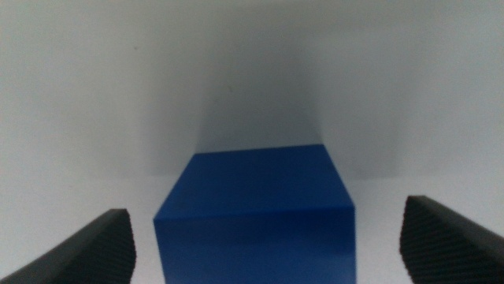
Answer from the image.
Shift needed to aim at the cube, excluding any forward motion? In cm, please. Just 0.3 cm left and 1.1 cm up.
